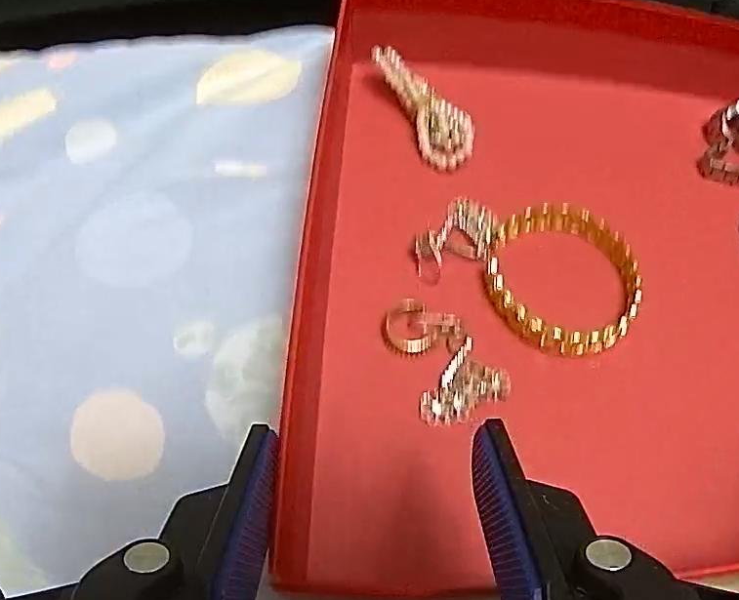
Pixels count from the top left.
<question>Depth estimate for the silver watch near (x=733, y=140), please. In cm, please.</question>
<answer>approximately 24.1 cm</answer>
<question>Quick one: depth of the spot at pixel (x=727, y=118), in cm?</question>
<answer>approximately 24.1 cm</answer>
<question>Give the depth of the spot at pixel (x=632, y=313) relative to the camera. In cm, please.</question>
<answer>approximately 18.9 cm</answer>
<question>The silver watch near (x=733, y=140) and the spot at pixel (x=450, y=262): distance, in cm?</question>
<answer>approximately 15.9 cm</answer>
